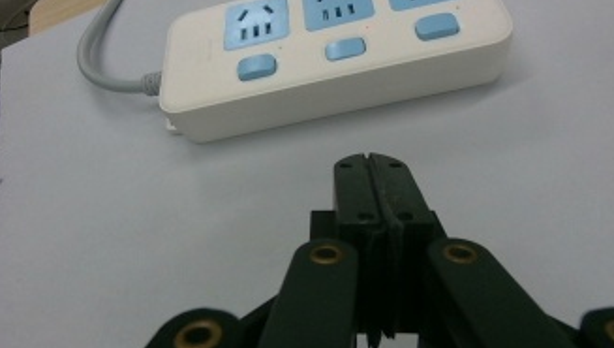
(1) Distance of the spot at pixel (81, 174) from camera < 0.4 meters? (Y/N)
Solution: Y.
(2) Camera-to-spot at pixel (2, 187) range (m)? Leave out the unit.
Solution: 0.238
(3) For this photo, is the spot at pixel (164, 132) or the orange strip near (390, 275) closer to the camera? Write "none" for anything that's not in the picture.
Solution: none
